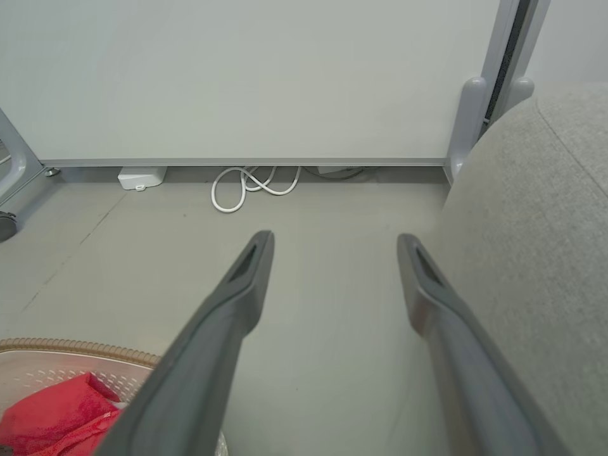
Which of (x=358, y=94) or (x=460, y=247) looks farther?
(x=358, y=94)

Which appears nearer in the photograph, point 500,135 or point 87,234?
point 500,135

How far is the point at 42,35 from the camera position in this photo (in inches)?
21.78

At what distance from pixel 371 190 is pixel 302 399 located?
0.447m

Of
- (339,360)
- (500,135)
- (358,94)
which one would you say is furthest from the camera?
(358,94)

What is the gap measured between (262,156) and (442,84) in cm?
37.8

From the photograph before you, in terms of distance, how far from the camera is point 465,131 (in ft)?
1.838

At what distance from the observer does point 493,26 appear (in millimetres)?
439

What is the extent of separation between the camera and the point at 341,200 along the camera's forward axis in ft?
2.207

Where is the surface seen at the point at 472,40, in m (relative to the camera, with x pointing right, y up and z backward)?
(0.267, 0.300, -0.458)

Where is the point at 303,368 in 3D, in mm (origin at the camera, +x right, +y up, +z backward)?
(0, -197, -435)

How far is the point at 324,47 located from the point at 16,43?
1.808 feet

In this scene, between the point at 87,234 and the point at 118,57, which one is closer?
the point at 118,57

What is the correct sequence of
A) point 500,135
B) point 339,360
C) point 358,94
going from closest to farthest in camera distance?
point 500,135, point 339,360, point 358,94

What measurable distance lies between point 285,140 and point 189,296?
346mm

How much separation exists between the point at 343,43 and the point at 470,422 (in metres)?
0.555

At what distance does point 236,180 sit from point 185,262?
0.250 m

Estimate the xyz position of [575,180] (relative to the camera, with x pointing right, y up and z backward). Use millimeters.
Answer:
(161, 28, -164)

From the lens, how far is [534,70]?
0.471 meters

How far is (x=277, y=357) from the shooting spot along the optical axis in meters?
0.452

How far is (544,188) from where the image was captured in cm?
18.0

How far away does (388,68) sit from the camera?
509mm

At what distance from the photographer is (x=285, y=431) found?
1.259ft
